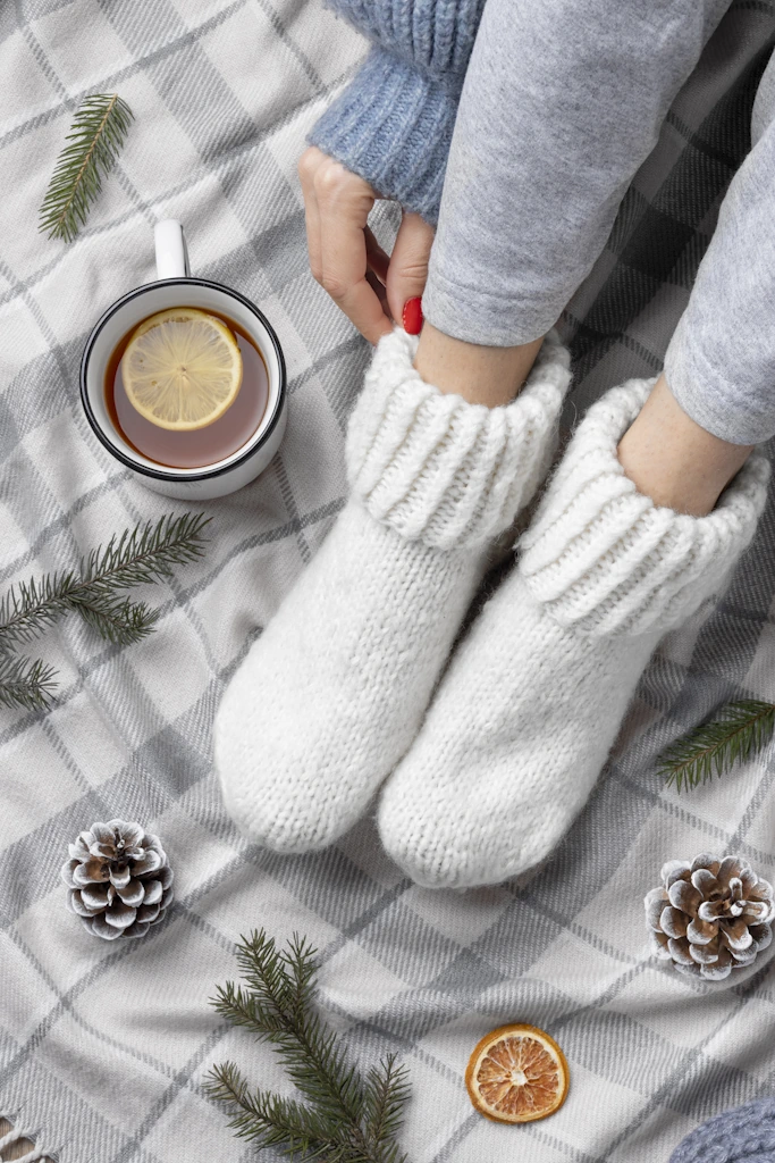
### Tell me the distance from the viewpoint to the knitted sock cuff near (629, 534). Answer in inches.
22.6 inches.

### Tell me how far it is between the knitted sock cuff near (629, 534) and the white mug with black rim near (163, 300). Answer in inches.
Estimated: 8.8 inches.

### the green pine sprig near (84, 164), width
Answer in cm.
roughly 2.3 centimeters

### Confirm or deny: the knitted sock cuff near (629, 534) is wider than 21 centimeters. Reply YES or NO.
NO

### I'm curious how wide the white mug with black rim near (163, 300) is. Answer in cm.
I'd put it at 8.6 centimeters.

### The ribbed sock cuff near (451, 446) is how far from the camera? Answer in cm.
58.1 centimeters.

